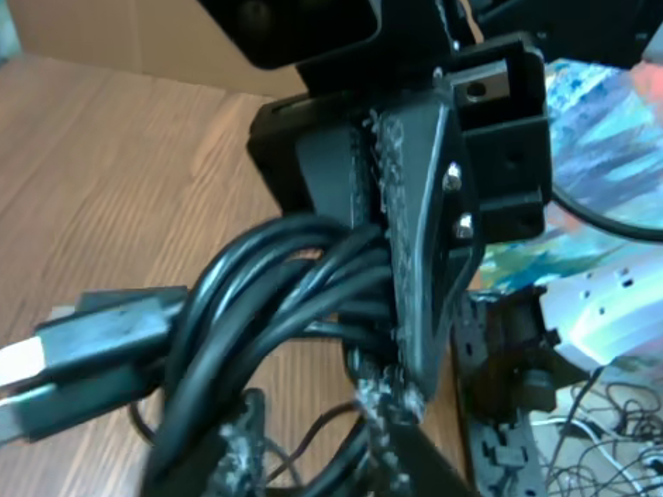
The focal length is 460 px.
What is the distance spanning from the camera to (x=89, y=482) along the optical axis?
1.277 feet

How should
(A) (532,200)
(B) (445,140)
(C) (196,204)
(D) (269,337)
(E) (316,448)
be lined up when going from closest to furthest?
1. (D) (269,337)
2. (B) (445,140)
3. (A) (532,200)
4. (E) (316,448)
5. (C) (196,204)

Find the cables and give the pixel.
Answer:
(252, 306)

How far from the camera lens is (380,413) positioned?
0.08m

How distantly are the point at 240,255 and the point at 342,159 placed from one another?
5.3cm

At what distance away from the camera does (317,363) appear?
505mm

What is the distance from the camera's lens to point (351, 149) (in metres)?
0.14

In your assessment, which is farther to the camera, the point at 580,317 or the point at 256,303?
the point at 580,317

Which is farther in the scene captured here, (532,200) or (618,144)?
(618,144)

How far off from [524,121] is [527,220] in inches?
1.46

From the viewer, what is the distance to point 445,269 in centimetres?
14.7

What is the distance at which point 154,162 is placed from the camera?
672 mm

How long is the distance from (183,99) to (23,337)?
488 mm

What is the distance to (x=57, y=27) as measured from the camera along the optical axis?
2.538 feet

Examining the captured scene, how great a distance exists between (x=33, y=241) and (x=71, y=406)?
1.792 ft

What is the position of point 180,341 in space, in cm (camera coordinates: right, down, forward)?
(-3.0, 1.9, 9.1)

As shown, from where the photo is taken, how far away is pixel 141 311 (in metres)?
0.10

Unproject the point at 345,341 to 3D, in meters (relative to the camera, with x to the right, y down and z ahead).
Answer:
(0.003, 0.022, 0.110)
